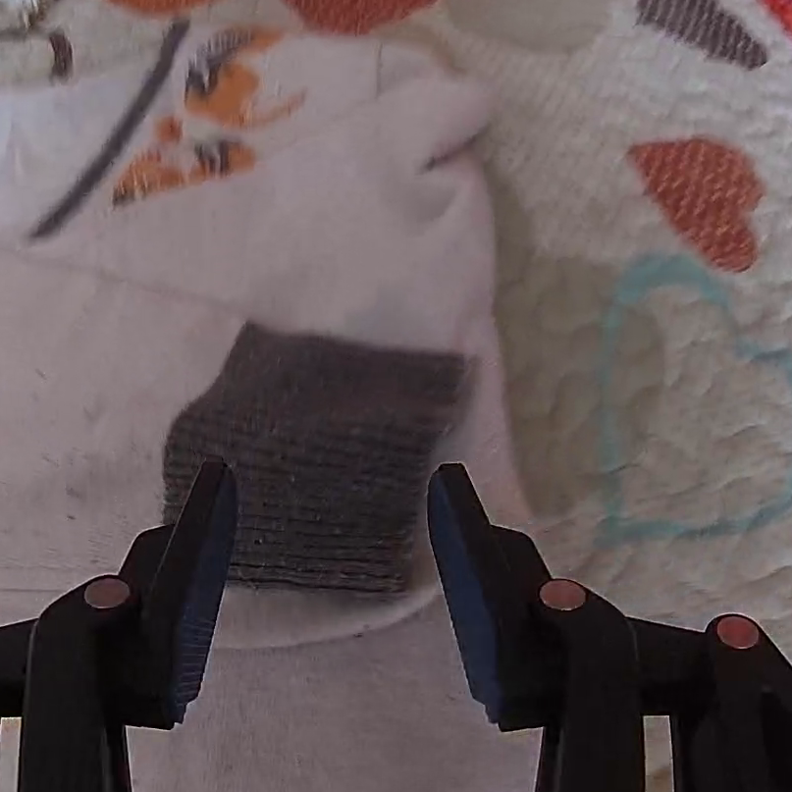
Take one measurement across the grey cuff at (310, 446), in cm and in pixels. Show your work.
Real span: about 6.7 cm
Endpoints: (288, 590), (327, 337)
Span in pixels = sqrt((327 - 288)^2 + (590 - 337)^2) = 256 px
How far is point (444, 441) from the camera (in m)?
0.143
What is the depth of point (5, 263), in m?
0.203
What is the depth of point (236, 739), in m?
0.127
